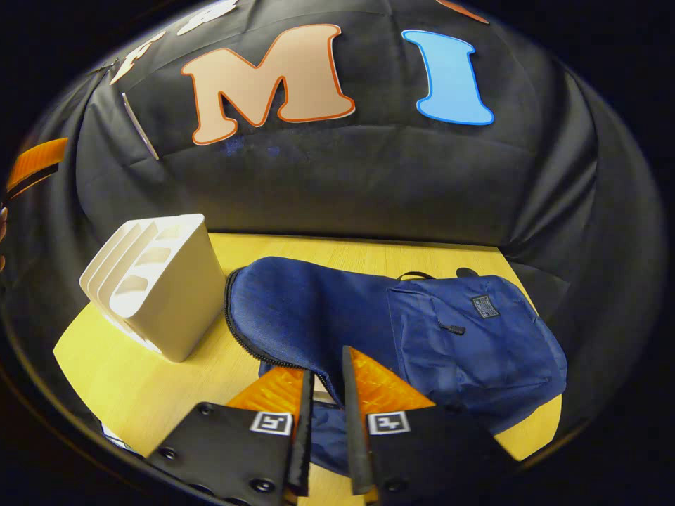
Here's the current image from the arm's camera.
<question>Compare point [266, 240] with point [294, 362]: which one is closer to the camera?
(A) point [294, 362]
(B) point [266, 240]</question>
<answer>(A) point [294, 362]</answer>
<question>Who's closer to the camera, point [406, 342] or point [208, 314]?
(A) point [406, 342]
(B) point [208, 314]</question>
<answer>(A) point [406, 342]</answer>
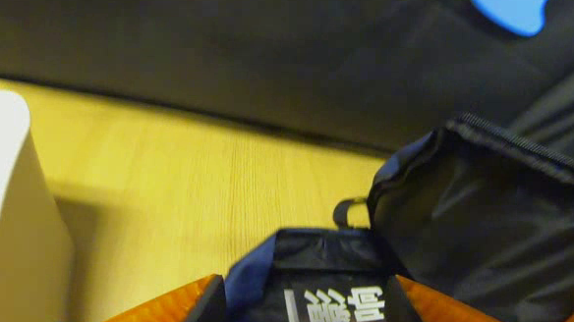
<question>Compare point [145, 285] with point [210, 30]: which one is closer to the camera?
(A) point [210, 30]
(B) point [145, 285]</question>
<answer>(B) point [145, 285]</answer>
<question>Who's closer to the camera, point [147, 280] or point [324, 39]?
(A) point [147, 280]
(B) point [324, 39]</question>
<answer>(A) point [147, 280]</answer>
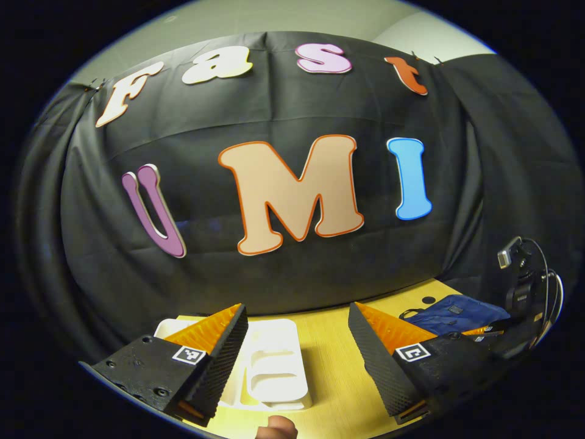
<question>Compare point [373, 347] with point [217, 288]: which one is closer to the camera?
(A) point [373, 347]
(B) point [217, 288]</question>
<answer>(A) point [373, 347]</answer>
<question>Who's closer to the camera, point [162, 307] or point [287, 92]?
(A) point [162, 307]
(B) point [287, 92]</question>
<answer>(B) point [287, 92]</answer>
